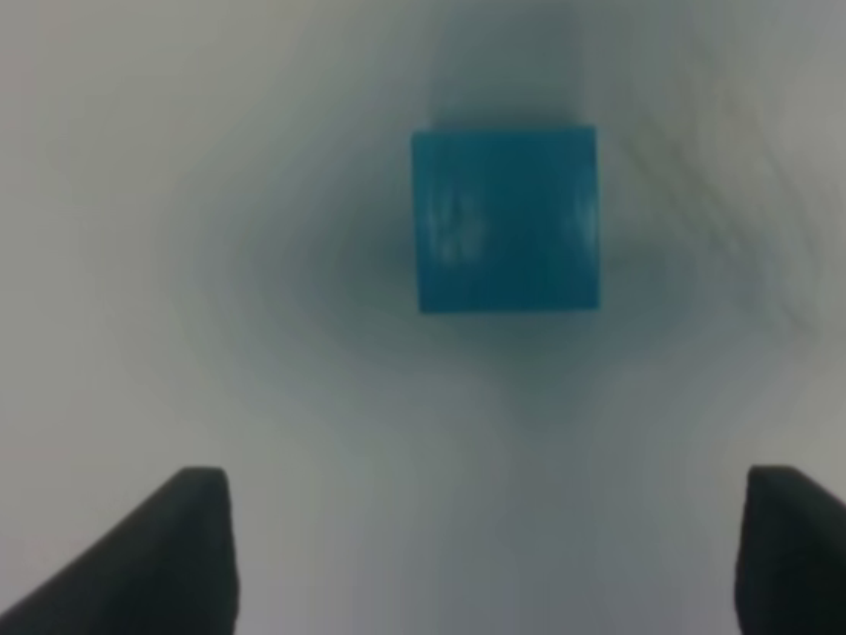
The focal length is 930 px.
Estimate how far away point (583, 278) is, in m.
0.21
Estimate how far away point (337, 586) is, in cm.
26.9
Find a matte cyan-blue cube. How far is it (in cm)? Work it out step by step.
Pixel: (504, 198)
Opposite edges: (415, 222), (596, 218)
Apparent size = sqrt((596 - 415)**2 + (222 - 218)**2) = 181 px
True size ~ 4.0 cm
Distance from the camera = focal length * true size / apparent size = 930 * 4.0 / 181 = 20.6 cm
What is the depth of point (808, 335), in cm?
25.0
